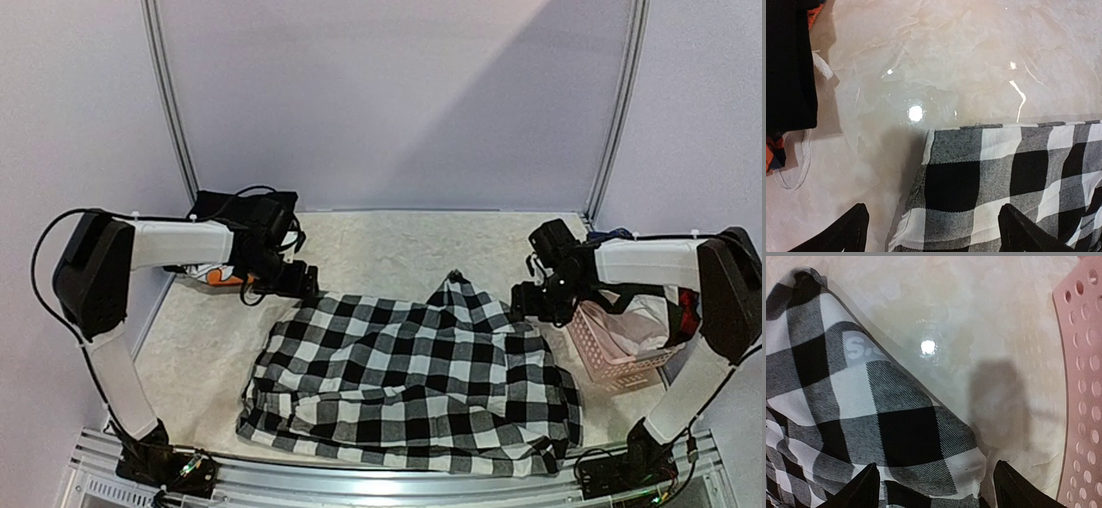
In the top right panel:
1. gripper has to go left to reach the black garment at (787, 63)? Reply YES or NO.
YES.
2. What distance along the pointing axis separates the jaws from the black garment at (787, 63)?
1.4 centimeters.
